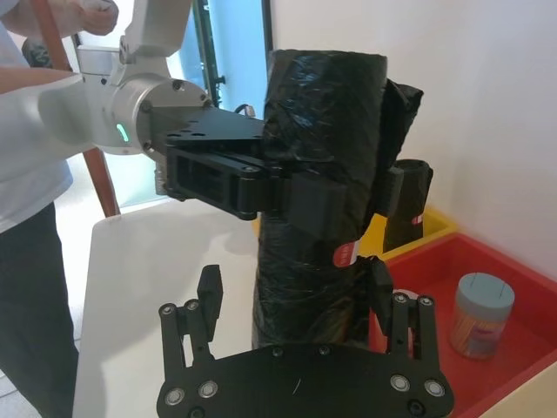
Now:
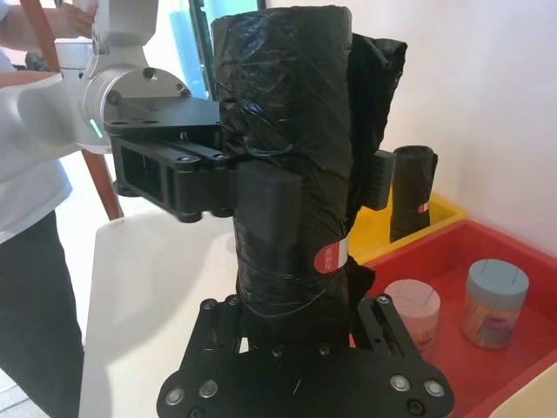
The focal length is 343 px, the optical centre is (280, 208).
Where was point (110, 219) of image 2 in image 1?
[107, 214]
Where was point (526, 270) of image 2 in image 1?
[512, 284]
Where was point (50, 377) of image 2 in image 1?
[39, 370]
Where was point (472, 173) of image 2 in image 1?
[465, 188]
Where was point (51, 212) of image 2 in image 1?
[51, 203]
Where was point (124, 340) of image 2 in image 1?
[119, 336]
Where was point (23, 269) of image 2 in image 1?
[18, 261]
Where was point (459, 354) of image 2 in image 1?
[446, 363]
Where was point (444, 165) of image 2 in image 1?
[439, 178]
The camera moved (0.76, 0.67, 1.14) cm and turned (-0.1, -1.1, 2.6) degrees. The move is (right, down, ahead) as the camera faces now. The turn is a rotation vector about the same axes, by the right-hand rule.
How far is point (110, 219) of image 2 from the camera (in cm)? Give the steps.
In image 1: (107, 214)
Lens distortion: small
Without the rotation = (107, 214) rotated by (0.1, 1.1, -2.6) degrees = (116, 221)
Shift in x = 116 - 110 = 6 px, too small to triangulate
Depth ≈ 86.9 cm
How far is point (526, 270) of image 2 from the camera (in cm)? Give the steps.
In image 1: (512, 284)
Lens distortion: small
Without the rotation = (512, 284) rotated by (0.1, 1.1, -2.6) degrees = (525, 273)
Shift in y = 273 - 270 = 3 px, too small to triangulate
Depth ≈ 37.1 cm
